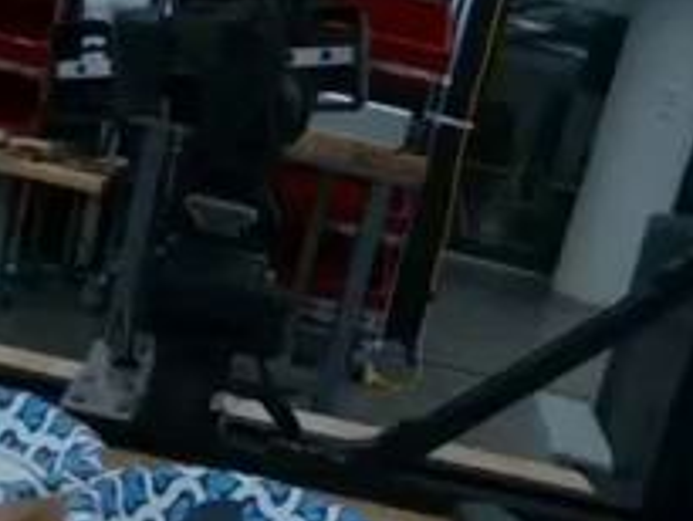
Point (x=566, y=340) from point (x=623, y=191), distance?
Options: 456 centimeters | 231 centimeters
456 centimeters
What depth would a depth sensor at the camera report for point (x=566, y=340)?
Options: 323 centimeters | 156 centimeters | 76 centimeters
76 centimeters
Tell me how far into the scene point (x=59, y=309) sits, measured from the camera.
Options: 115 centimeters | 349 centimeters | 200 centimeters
349 centimeters
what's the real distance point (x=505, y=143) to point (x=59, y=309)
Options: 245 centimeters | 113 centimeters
245 centimeters
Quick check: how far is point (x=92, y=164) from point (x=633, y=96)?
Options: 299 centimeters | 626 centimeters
299 centimeters
